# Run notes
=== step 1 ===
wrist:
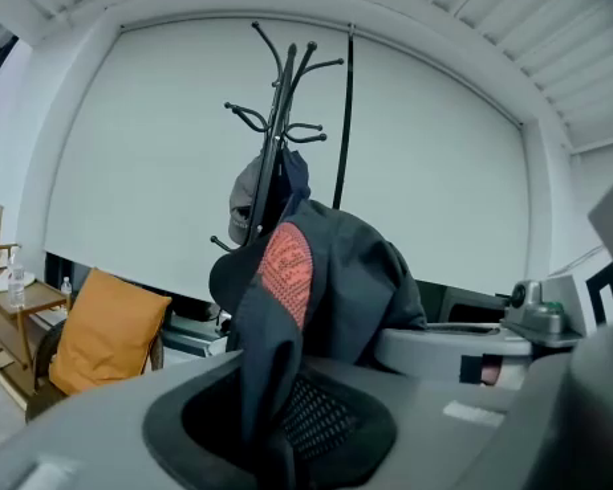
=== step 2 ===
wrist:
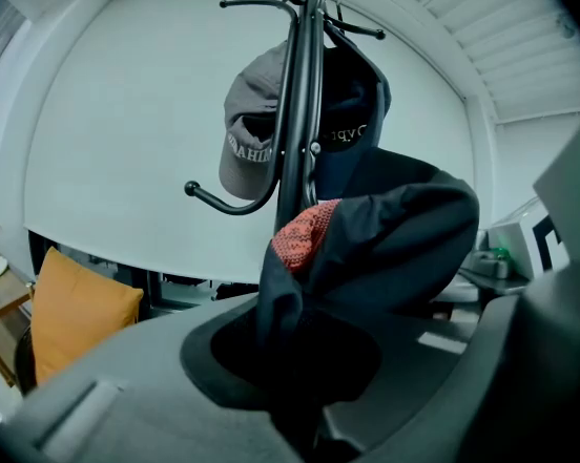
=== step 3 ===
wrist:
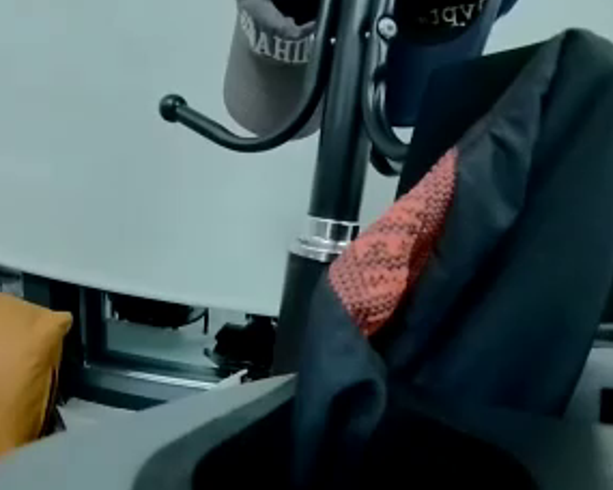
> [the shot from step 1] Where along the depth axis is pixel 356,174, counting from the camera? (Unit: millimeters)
963 mm
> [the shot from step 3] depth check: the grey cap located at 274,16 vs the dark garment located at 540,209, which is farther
The grey cap
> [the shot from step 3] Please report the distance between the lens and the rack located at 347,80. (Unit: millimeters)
164 mm
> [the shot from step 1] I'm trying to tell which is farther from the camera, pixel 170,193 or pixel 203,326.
Pixel 203,326
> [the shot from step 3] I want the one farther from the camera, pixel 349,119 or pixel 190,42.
Pixel 190,42
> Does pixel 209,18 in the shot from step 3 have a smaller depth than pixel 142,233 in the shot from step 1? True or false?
True
